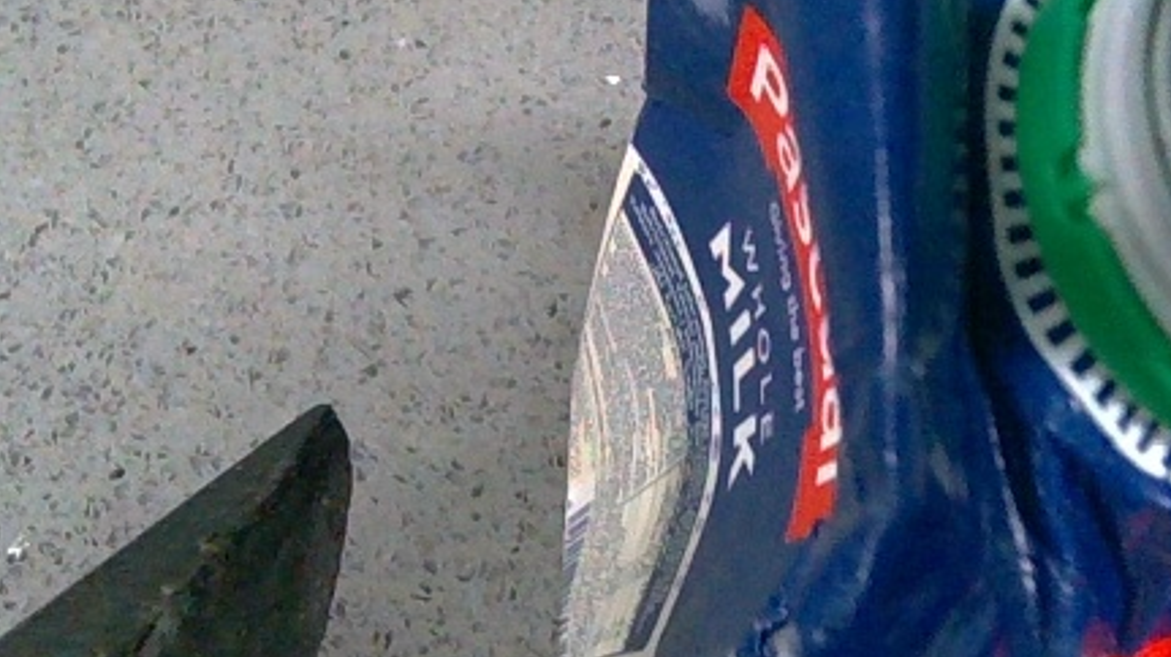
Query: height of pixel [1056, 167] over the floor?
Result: 7 inches
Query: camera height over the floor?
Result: 9 inches
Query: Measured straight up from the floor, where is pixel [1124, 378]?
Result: 7 inches
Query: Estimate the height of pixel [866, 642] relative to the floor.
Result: 7 inches
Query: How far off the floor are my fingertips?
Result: 5 inches
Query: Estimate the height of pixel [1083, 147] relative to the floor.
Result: 7 inches
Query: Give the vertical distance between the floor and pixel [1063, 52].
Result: 7 inches
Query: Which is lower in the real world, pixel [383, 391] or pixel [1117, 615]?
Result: Pixel [383, 391]
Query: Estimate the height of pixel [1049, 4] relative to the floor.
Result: 7 inches
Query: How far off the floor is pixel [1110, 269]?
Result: 7 inches
